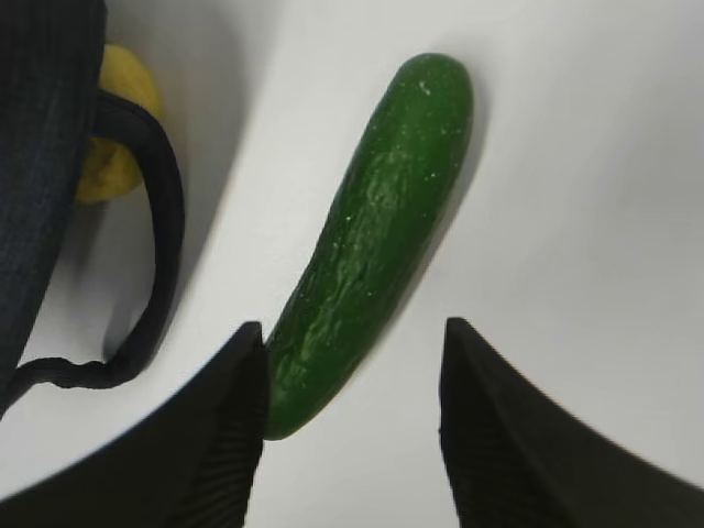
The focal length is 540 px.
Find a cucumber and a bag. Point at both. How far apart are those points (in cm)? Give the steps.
Cucumber: at (399, 180), depth ≈ 20.4 cm
Bag: at (55, 107), depth ≈ 15.4 cm
Difference across the image ≈ 10.3 cm
Depth difference = 20.4 - 15.4 = 5.0 cm
Straight-line distance = sqrt(difference across the image^2 + depth difference^2) = sqrt(10.3^2 + 5.0^2) = 11.4 cm
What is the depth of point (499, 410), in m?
0.081
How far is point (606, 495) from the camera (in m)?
0.061
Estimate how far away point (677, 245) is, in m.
0.223
